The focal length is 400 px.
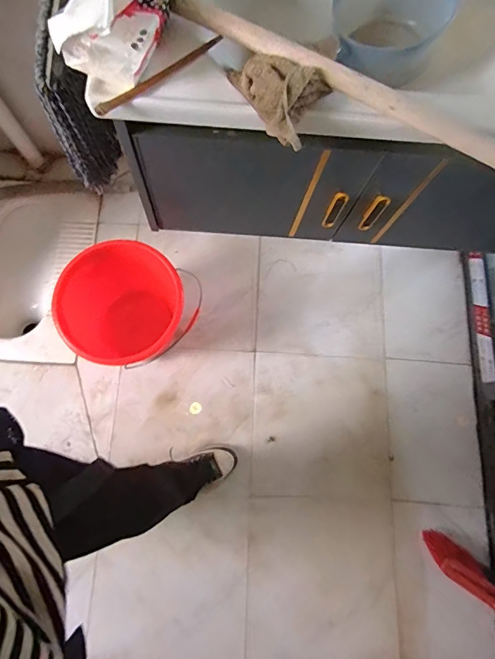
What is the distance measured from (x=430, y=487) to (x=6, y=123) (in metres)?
1.654

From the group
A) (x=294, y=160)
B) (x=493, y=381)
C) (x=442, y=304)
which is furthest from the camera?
(x=442, y=304)

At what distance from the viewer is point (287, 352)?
1.261m

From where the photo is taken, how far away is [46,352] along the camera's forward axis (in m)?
1.211

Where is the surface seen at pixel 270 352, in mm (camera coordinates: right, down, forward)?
(68, 70, 1256)

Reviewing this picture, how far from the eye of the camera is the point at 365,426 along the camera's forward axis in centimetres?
121.9

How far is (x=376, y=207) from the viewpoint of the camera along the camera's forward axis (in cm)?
68.1

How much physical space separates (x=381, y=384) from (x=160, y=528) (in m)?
0.756

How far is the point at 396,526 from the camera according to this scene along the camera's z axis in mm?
1226

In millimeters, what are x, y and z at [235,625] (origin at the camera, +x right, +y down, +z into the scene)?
(-32, 762, 1090)

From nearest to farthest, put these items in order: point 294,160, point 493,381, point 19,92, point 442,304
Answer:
point 294,160 → point 19,92 → point 493,381 → point 442,304

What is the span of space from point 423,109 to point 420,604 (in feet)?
4.016

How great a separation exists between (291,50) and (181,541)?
1147 mm

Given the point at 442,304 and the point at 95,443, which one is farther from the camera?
the point at 442,304

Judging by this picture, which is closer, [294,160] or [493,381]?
[294,160]

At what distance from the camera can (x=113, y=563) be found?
3.540 ft

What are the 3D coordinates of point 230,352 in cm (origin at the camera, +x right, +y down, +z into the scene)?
(-5.5, 6.8, 125.0)

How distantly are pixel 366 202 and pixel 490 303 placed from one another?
0.776 m

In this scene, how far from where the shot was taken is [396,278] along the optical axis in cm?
146.8

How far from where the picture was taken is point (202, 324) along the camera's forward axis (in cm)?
125.6

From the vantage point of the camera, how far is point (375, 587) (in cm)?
113.0

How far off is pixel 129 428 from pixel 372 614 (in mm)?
811

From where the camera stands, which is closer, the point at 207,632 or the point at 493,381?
the point at 207,632
